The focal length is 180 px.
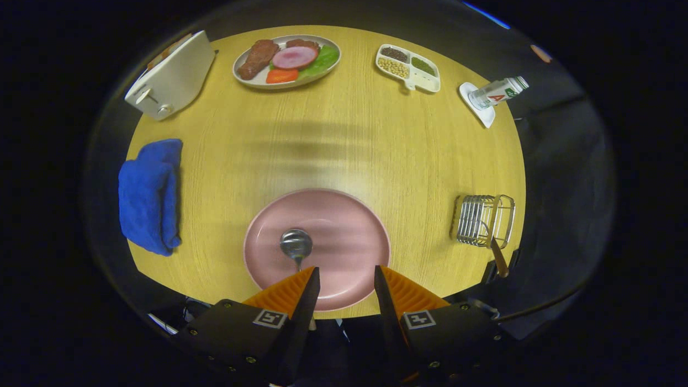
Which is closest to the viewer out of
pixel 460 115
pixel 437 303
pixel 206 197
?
pixel 437 303

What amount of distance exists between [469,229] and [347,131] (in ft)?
0.958

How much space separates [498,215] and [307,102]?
0.523 m

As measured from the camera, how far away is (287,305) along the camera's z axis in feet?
0.263

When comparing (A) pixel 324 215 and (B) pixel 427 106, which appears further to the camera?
(B) pixel 427 106

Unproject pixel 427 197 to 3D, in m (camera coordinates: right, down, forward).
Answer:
(0.143, 0.009, 0.282)

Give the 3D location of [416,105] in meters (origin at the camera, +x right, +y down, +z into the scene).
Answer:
(0.141, -0.202, 0.291)

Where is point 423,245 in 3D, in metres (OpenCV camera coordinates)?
(0.137, 0.104, 0.275)

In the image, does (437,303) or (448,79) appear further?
(448,79)

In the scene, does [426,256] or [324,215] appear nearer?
[324,215]

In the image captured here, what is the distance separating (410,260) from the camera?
26.7 cm

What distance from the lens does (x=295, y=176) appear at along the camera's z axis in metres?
0.235

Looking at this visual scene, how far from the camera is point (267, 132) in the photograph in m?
0.229

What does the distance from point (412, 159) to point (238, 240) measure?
1.013 feet

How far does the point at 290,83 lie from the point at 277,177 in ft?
0.563

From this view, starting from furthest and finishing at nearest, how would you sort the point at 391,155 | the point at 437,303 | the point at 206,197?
the point at 391,155
the point at 206,197
the point at 437,303

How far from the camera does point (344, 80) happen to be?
0.262 m

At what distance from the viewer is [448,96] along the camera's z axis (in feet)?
1.033

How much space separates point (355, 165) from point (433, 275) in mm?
279

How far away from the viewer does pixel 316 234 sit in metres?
0.232

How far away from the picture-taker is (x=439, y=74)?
0.316 metres

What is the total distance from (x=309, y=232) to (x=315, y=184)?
0.248 feet

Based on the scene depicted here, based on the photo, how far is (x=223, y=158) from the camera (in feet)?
0.693
